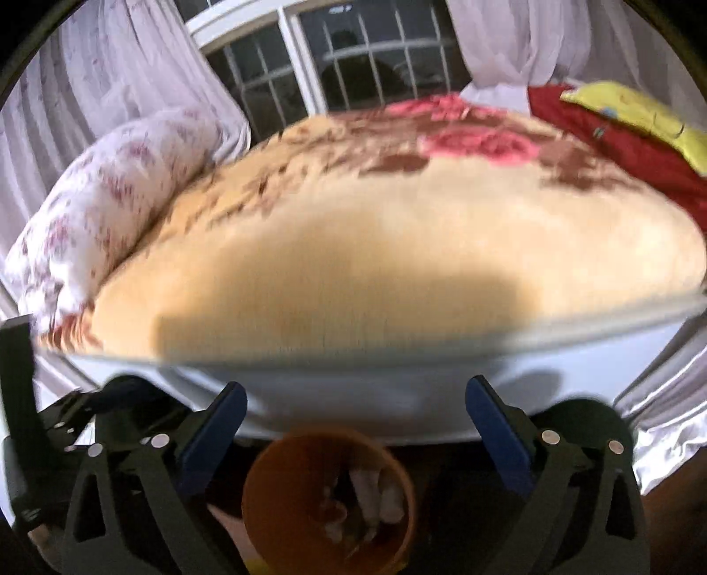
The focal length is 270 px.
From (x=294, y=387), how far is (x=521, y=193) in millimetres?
316

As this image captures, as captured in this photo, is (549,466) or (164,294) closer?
(549,466)

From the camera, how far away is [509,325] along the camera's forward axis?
0.145m

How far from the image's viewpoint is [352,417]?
0.372 m

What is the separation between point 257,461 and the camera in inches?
12.56

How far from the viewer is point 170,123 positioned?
17.58 inches

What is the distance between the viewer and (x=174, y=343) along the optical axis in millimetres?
205

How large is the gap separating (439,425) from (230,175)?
658 mm

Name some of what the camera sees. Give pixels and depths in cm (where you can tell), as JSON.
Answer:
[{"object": "floral pillow", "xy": [102, 212]}, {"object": "cream floral blanket", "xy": [397, 247], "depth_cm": 17.3}, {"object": "barred window", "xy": [345, 66]}]

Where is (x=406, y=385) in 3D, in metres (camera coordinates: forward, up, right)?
(0.270, -0.081, 0.052)

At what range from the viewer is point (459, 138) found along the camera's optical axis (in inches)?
14.49

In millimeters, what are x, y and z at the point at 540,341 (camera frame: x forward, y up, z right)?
(155, -24, 127)

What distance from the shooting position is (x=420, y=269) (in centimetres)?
16.1

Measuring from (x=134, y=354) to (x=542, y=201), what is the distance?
1.399 feet

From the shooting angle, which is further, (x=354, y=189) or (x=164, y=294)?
(x=354, y=189)

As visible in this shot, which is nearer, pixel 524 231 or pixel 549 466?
pixel 549 466

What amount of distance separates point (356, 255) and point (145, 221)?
0.531 m

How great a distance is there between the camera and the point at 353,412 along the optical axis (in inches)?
13.90
